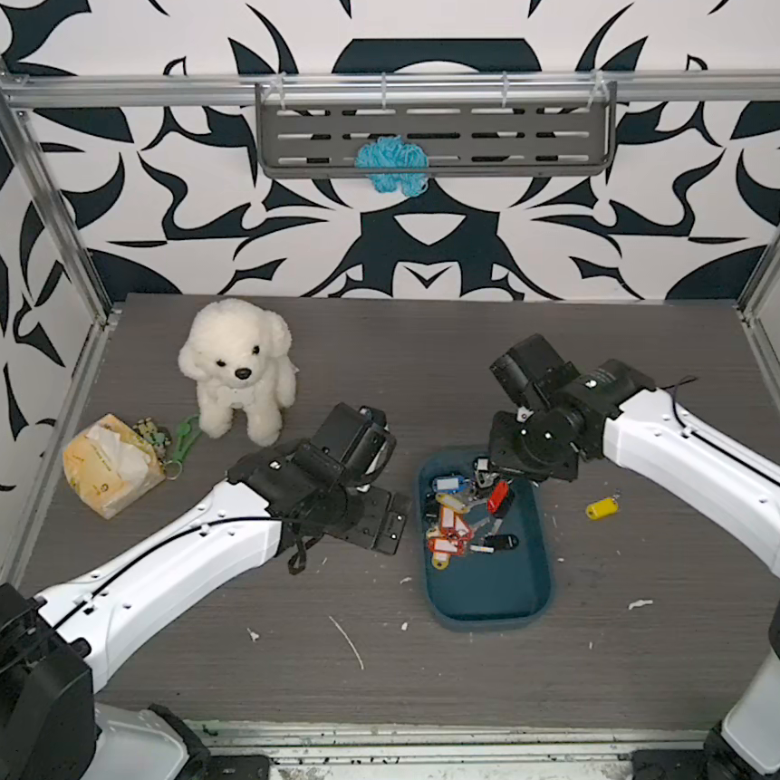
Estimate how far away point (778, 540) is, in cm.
48.2
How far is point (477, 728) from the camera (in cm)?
80.5
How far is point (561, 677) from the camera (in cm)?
83.6
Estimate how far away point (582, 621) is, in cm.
88.1
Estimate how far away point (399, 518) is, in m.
0.75
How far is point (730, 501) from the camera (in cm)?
51.1
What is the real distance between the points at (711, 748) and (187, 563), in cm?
55.5
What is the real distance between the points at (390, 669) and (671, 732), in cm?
33.7
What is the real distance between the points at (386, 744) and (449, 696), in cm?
9.2
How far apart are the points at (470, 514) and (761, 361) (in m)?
0.63
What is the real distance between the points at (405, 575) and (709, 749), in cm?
39.3
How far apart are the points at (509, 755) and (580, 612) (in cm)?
19.8
